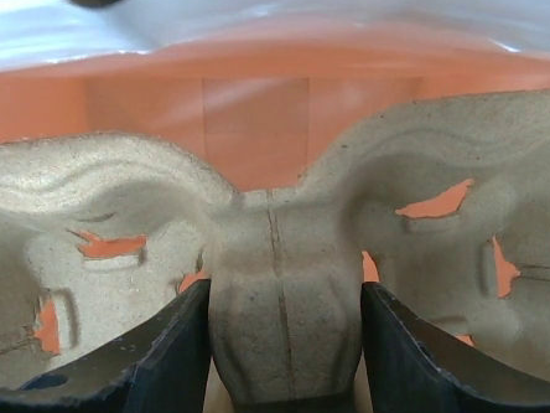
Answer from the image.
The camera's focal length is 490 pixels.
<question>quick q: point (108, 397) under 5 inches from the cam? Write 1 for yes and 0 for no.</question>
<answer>1</answer>
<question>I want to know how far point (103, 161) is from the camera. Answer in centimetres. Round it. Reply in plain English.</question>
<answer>Point (103, 161) has a depth from the camera of 12 centimetres.</answer>
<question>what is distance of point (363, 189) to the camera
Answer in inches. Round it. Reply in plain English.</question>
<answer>From the viewpoint of this photo, point (363, 189) is 5 inches away.</answer>
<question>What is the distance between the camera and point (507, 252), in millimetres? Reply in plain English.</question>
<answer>In this image, the depth of point (507, 252) is roughly 156 millimetres.</answer>
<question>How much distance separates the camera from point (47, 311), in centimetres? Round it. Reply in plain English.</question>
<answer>Measured from the camera, point (47, 311) is 15 centimetres away.</answer>
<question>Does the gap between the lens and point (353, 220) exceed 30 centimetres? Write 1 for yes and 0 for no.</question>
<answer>0</answer>
